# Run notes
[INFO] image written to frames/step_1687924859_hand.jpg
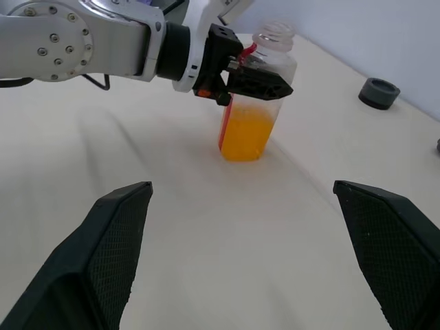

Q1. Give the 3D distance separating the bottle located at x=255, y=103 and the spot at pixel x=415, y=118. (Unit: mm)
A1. 397mm.

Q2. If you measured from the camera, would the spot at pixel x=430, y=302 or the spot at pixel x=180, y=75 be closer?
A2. The spot at pixel x=430, y=302.

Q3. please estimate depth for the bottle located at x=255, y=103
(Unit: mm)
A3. 275mm.

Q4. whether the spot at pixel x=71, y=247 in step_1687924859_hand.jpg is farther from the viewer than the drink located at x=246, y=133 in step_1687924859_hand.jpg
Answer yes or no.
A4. No.

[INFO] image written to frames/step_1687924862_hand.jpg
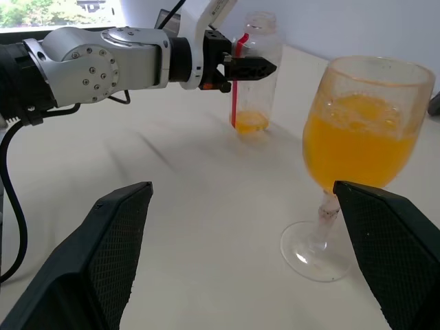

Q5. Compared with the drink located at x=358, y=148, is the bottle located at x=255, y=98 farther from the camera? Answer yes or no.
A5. Yes.

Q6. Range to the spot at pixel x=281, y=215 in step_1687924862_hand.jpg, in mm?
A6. 283mm.

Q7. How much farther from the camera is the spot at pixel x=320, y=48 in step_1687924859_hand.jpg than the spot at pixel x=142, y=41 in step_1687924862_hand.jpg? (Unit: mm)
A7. 419mm.

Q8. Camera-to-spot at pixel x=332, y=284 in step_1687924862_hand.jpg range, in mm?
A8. 225mm.

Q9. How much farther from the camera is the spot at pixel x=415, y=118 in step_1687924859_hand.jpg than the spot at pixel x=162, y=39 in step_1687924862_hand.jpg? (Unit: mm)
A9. 214mm.

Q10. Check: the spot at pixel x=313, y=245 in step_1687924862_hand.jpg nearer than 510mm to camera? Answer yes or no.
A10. Yes.

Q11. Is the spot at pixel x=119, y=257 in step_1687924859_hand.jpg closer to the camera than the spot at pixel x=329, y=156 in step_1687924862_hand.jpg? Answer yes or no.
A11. Yes.

